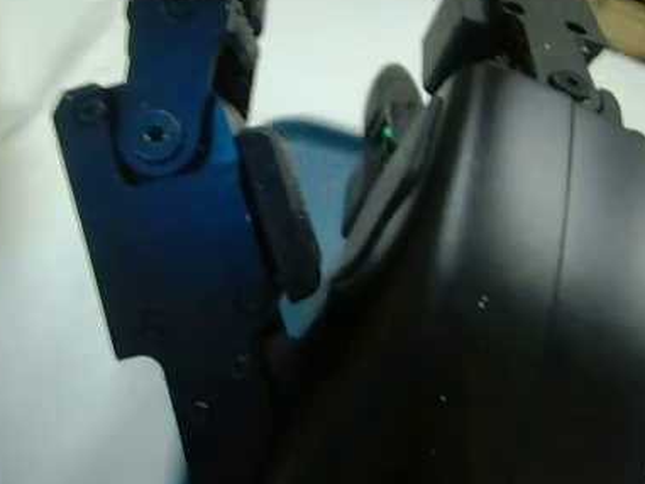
- Roughly how far is point (119,234) from point (281,121) in the actual scene? Use m.
= 0.173
- Tell me which of point (97,464) and point (119,234) sits nearer to the lens.
= point (119,234)
- What's the camera's distance to point (85,78)? Use m.
= 0.219
- Seen from the camera, which is farther off, point (281,121) or point (7,275)?
= point (281,121)
- How far away does point (435,278) sit from the point where this was shot? Use m.
= 0.058
- Find the depth of point (457,171). Use m.
= 0.064
